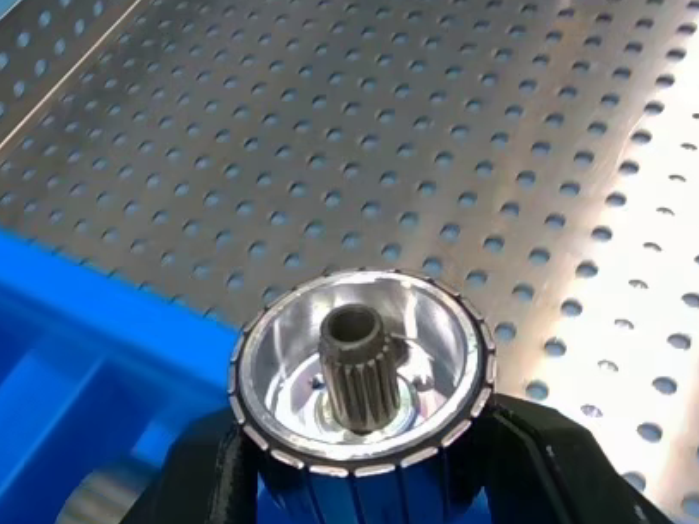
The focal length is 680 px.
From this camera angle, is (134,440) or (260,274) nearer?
(134,440)

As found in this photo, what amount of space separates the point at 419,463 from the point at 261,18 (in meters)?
0.30

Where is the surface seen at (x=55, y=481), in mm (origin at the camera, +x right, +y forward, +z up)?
(-74, 160, -55)

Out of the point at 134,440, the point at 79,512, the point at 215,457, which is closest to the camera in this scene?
the point at 215,457

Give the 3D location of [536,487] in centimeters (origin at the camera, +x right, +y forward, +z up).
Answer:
(2.2, 7.8, -2.6)

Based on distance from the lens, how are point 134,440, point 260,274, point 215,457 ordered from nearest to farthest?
point 215,457
point 134,440
point 260,274

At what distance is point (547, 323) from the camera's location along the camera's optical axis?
20.5cm

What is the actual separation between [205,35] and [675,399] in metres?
0.27

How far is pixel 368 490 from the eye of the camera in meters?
0.09

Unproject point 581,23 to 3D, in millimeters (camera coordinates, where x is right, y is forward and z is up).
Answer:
(96, 296, 99)

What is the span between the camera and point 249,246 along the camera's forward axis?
244mm

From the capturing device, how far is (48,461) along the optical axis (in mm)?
157

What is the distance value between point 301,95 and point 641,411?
0.626 ft

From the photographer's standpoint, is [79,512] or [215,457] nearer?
[215,457]

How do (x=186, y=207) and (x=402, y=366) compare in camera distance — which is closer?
(x=402, y=366)

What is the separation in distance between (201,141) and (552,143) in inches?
5.57

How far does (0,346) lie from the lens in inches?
8.11

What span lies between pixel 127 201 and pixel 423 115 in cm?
12.4

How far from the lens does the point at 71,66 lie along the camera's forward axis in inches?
13.23

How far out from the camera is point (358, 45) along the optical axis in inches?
12.49

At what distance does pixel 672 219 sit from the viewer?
222 millimetres

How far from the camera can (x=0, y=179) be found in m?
0.29

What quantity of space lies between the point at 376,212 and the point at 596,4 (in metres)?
0.14
